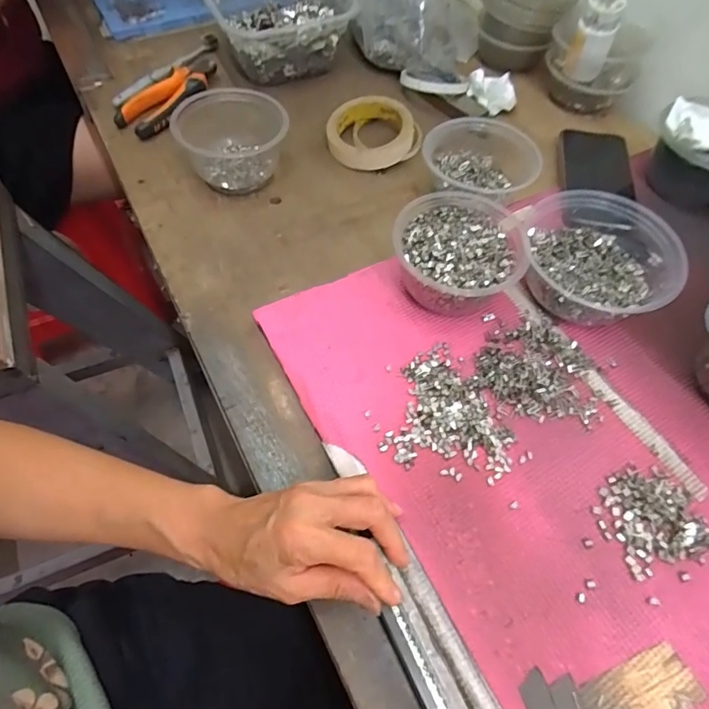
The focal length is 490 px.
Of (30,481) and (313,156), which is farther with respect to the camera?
(313,156)

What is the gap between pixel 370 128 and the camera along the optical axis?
1.957 ft

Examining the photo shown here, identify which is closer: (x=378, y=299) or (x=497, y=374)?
(x=497, y=374)

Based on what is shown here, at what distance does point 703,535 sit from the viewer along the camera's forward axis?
354 millimetres

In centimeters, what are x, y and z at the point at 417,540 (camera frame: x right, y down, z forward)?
(4.5, 13.3, 34.9)

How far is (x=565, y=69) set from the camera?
0.601 meters

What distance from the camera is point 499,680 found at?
12.17 inches

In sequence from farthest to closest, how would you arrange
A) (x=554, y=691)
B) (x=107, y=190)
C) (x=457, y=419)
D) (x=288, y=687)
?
(x=107, y=190)
(x=288, y=687)
(x=457, y=419)
(x=554, y=691)

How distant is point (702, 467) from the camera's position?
15.18 inches

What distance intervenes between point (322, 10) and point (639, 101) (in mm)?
413

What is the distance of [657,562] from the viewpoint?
0.345 metres

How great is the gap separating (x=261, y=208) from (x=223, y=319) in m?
0.146

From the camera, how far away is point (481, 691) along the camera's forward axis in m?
0.306

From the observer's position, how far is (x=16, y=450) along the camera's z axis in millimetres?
337

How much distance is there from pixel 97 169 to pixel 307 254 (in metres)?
0.539

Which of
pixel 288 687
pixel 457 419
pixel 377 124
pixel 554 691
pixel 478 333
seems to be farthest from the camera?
pixel 377 124

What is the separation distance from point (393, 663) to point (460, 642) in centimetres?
4.6

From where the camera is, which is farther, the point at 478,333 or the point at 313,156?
the point at 313,156

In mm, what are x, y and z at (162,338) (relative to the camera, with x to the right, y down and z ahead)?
(-389, -33, 992)

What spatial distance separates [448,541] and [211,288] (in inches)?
11.95

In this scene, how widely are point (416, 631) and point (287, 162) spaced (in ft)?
1.563

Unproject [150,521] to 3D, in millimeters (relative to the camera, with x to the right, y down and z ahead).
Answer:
(-134, 110, 322)

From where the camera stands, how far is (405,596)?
312 mm
